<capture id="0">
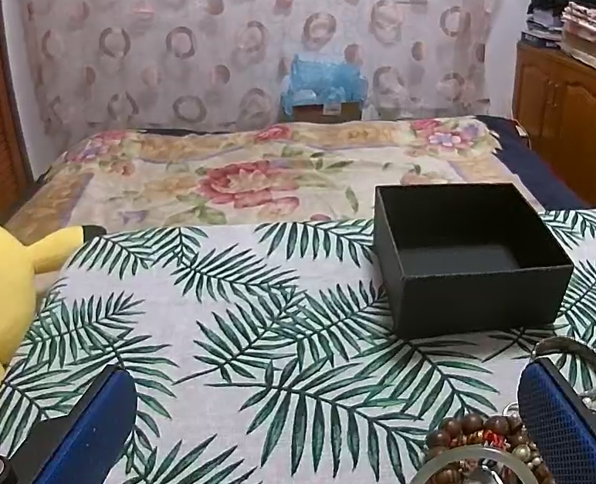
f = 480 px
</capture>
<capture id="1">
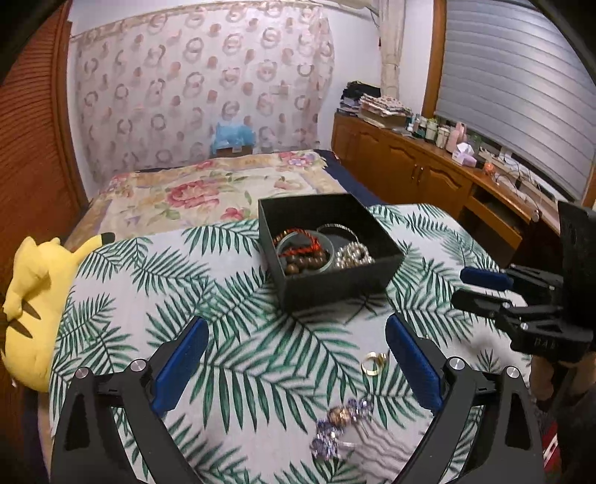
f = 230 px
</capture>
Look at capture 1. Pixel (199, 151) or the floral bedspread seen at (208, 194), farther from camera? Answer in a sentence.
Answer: Between pixel (199, 151) and the floral bedspread seen at (208, 194), the greater distance from the camera belongs to pixel (199, 151).
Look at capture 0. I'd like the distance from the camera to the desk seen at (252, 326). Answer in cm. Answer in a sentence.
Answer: Seen from the camera, the desk seen at (252, 326) lies at a depth of 34.8 cm.
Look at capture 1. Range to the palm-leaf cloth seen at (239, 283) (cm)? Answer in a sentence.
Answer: The z-distance from the camera to the palm-leaf cloth seen at (239, 283) is 24.7 cm.
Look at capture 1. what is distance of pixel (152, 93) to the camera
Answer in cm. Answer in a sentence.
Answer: Relative to the camera, pixel (152, 93) sits at a depth of 122.1 cm.
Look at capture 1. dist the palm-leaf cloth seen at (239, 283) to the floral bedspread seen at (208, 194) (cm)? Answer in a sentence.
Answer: The distance separating the palm-leaf cloth seen at (239, 283) and the floral bedspread seen at (208, 194) is roughly 85.9 cm.
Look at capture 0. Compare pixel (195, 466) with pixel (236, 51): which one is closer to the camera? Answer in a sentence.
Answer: The nearer to the camera, of pixel (195, 466) and pixel (236, 51), is pixel (195, 466).
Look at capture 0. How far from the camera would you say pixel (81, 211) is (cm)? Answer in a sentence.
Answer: From where the picture was taken, pixel (81, 211) is about 105.6 cm away.
